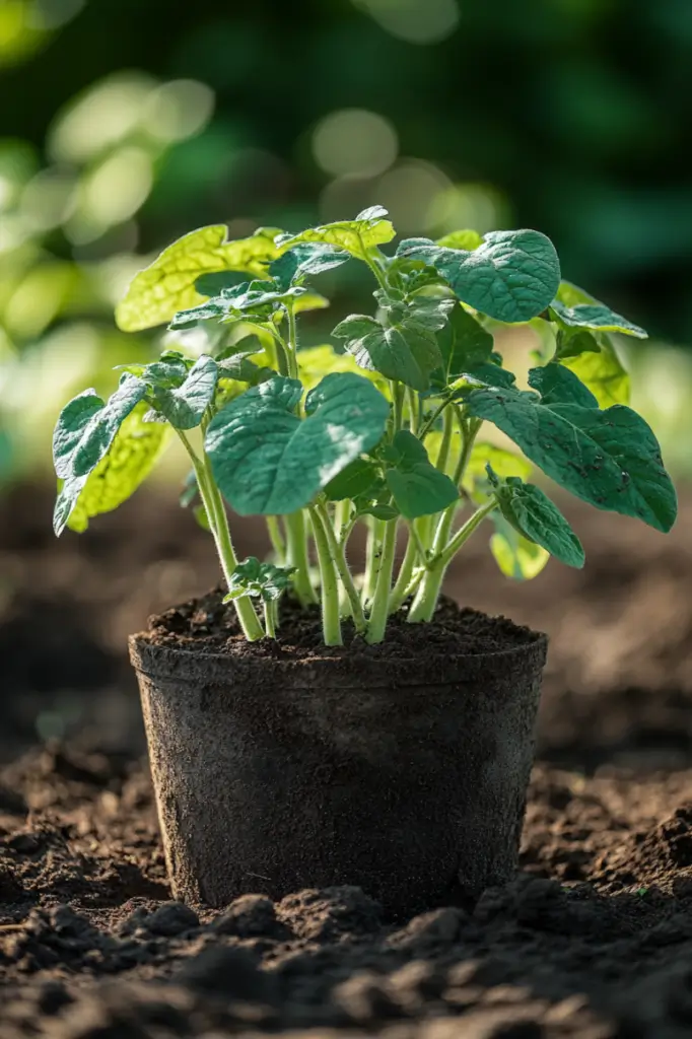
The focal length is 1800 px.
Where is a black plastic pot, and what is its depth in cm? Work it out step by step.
Location: (339, 769)
Edge pixels: (152, 769), (529, 769)
Size in pixels = 529 - 152 = 377 px
Real size: about 13.3 cm
Distance from the camera = focal length * real size / size in pixels = 1800 * 13.3 / 377 = 63.5 cm
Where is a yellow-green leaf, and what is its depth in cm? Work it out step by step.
Location: (184, 273)
Edge pixels: (116, 315), (263, 233)
Size in pixels = sqrt((263 - 116)^2 + (315 - 233)^2) = 168 px
Real size: about 6.5 cm
Distance from the camera = focal length * real size / size in pixels = 1800 * 6.5 / 168 = 69.6 cm
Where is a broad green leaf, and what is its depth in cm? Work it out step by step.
Location: (586, 449)
Edge pixels: (476, 390), (676, 500)
Size in pixels = sqrt((676 - 476)^2 + (500 - 390)^2) = 228 px
Real size: about 7.7 cm
Distance from the camera = focal length * real size / size in pixels = 1800 * 7.7 / 228 = 60.8 cm
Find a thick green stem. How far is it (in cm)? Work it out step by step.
Location: (222, 538)
Edge pixels: (179, 430), (256, 640)
Size in pixels = sqrt((256 - 179)^2 + (640 - 430)^2) = 224 px
Real size: about 8.2 cm
Distance from the camera = focal length * real size / size in pixels = 1800 * 8.2 / 224 = 65.9 cm
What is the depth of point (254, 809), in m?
0.63
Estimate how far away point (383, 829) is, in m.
0.63
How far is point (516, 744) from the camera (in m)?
0.65
